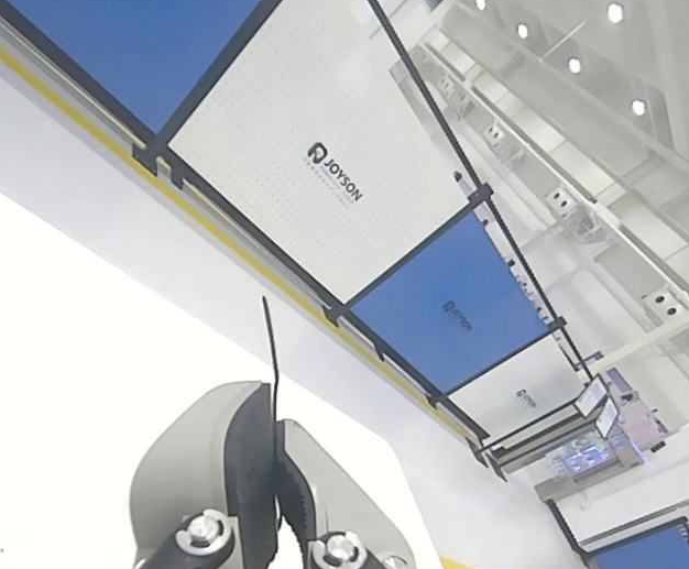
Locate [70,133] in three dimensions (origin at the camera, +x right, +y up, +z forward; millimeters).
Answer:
(-1009, 538, 1894)

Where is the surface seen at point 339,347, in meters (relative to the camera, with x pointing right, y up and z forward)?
(-0.027, -0.358, 2.771)

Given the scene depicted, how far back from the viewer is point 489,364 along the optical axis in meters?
3.345

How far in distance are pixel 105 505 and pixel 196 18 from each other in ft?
7.039

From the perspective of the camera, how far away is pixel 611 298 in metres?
6.002

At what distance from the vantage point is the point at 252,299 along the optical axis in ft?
7.417

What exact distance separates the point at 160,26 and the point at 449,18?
606.3 centimetres

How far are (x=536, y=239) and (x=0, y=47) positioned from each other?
571.4cm

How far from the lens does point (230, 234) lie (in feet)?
8.163

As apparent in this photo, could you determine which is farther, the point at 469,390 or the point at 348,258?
the point at 469,390

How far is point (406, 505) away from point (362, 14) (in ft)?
6.359

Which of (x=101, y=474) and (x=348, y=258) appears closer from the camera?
(x=101, y=474)

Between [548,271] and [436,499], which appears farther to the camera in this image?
[548,271]

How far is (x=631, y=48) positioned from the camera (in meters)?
5.895

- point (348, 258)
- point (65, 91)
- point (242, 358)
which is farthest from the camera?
point (348, 258)

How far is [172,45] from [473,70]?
18.648 ft

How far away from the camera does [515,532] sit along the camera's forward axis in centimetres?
312.8

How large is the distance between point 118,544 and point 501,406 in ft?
11.814

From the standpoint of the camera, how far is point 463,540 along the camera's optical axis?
7.881 feet

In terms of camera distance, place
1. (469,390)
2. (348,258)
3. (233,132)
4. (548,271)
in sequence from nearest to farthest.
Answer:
(233,132)
(348,258)
(469,390)
(548,271)

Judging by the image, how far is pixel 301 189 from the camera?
249.9cm

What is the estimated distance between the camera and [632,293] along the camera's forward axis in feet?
19.610

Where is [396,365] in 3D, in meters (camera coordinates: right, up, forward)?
(0.354, -0.562, 3.373)
